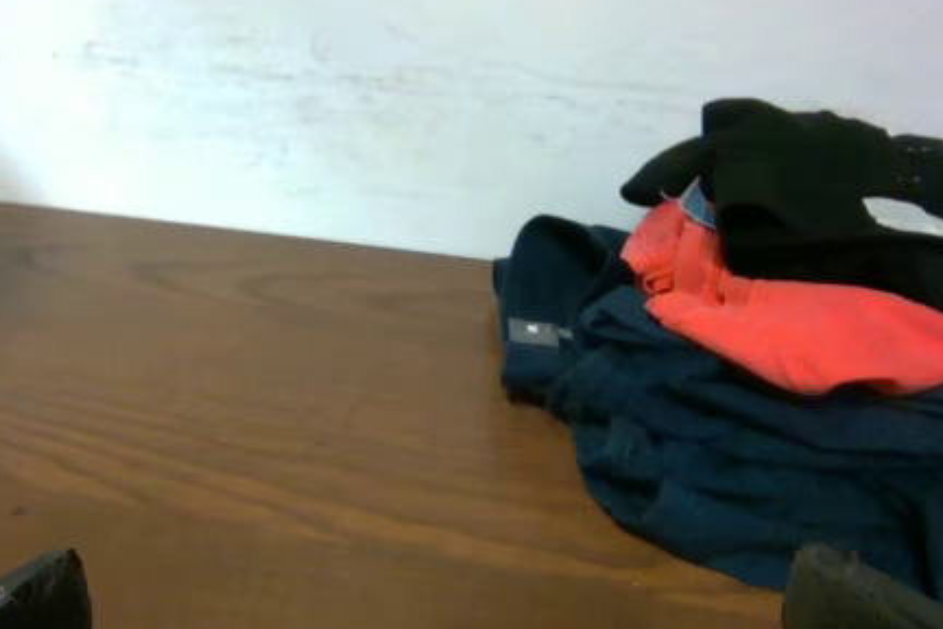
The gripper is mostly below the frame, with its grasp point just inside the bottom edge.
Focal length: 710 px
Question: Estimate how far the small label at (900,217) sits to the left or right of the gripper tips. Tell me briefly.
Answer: Should be 231 millimeters right.

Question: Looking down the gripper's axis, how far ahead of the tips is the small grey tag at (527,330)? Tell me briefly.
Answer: Around 324 millimeters forward.

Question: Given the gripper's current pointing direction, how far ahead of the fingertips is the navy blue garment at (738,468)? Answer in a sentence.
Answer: That'd be 217 millimeters.

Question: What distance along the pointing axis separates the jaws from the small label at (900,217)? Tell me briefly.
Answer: Close to 274 millimeters.

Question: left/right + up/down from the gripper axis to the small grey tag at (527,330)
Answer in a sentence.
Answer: You'd move 57 millimeters right and 99 millimeters down.

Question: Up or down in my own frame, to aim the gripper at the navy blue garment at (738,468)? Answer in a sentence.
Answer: Shift down.

